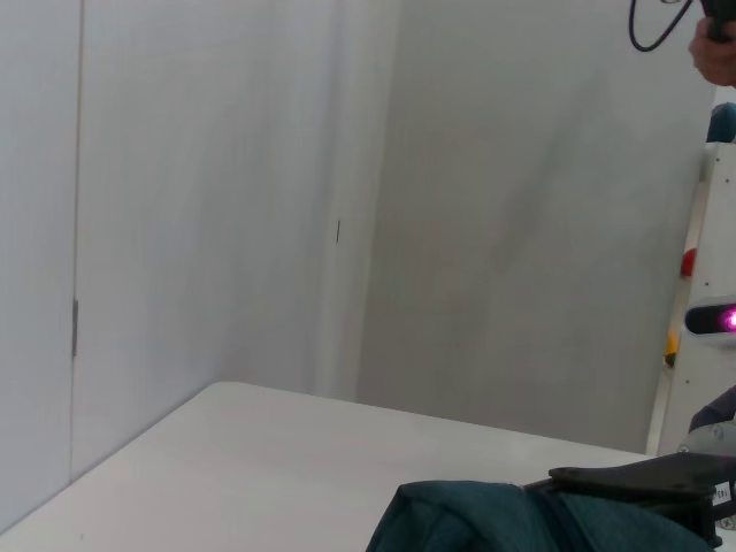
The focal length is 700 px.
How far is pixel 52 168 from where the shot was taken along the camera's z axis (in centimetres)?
43.3

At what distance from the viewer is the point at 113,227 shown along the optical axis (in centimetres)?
50.8

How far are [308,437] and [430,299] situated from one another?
772mm

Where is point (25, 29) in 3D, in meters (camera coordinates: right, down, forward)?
(-0.185, -0.138, 0.391)

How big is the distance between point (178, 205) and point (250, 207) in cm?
15.4

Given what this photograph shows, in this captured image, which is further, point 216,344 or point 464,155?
point 464,155

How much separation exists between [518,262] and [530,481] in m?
0.788

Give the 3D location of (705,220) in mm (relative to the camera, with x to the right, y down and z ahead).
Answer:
(661, -112, 1356)

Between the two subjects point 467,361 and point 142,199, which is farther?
point 467,361

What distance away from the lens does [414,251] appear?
1.393 meters

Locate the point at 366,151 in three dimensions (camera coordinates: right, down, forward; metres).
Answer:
(0.010, -0.222, 1.214)

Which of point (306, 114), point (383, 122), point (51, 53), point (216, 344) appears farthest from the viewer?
point (383, 122)

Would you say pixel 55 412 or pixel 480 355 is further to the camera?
pixel 480 355

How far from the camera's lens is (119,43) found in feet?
1.563

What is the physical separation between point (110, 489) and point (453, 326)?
3.152ft

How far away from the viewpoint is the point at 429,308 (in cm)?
141.1

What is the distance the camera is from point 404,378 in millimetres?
1445

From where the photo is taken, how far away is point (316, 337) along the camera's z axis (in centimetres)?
110.0

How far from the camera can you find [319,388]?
1.171m

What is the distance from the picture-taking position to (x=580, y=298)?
1383 mm

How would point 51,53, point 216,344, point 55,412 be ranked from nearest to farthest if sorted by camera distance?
point 51,53 < point 55,412 < point 216,344

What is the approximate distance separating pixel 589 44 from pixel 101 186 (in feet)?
3.539

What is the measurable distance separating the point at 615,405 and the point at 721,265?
33.8 cm
